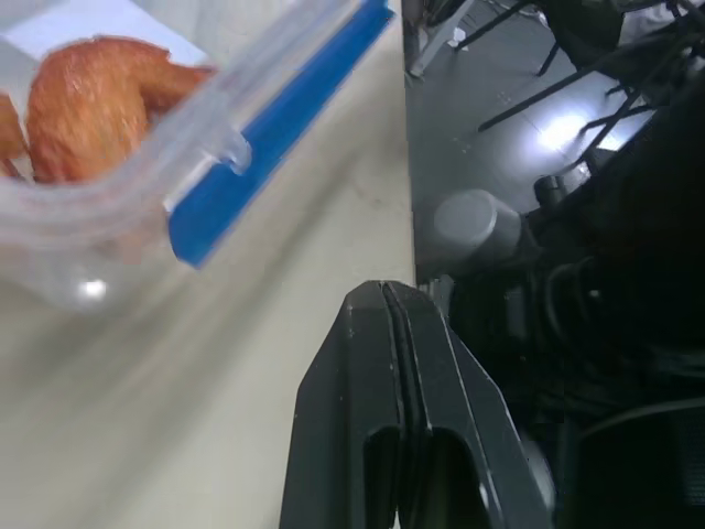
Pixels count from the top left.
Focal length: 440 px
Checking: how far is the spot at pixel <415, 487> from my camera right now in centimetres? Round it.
6

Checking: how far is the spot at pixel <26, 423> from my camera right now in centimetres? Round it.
12

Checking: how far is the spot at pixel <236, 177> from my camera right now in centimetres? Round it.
14

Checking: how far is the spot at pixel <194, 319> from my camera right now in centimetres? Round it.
15

